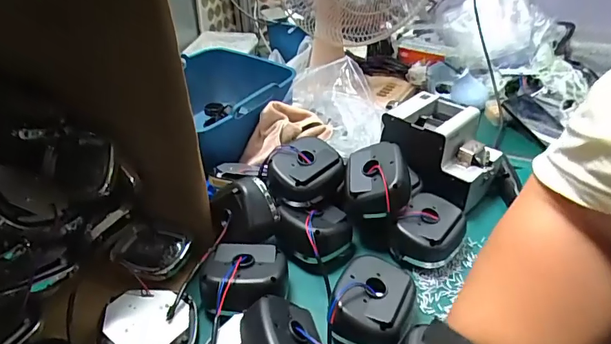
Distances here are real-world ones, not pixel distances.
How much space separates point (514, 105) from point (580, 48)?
33.2cm

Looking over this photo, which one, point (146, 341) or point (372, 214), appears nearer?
point (146, 341)

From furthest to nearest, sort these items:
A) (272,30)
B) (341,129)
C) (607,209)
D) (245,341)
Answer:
(272,30) > (341,129) > (245,341) > (607,209)

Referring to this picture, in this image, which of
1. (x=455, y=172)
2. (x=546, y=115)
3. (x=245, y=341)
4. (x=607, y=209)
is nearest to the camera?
(x=607, y=209)

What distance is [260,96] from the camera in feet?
2.831

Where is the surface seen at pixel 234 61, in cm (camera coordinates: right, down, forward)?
(-17.5, -27.2, 107.4)

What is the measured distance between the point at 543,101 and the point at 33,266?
3.400 feet

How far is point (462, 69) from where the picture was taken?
45.03 inches

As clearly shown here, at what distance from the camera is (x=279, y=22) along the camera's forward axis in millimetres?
1392

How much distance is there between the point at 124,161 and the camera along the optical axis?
0.661 m

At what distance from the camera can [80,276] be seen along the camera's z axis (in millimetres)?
613

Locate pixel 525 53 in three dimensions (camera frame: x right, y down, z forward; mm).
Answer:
(569, -307, 1131)

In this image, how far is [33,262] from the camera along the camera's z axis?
543 mm

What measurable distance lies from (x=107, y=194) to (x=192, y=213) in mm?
122

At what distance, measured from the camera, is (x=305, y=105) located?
3.345 ft

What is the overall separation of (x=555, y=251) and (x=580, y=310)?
37 millimetres

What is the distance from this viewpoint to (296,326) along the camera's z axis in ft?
1.695

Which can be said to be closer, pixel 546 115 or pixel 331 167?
pixel 331 167

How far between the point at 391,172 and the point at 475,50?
0.664 metres

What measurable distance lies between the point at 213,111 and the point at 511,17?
31.85 inches

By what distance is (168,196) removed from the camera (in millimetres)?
666

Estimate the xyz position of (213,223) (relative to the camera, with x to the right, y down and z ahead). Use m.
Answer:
(-0.143, 0.080, 0.679)
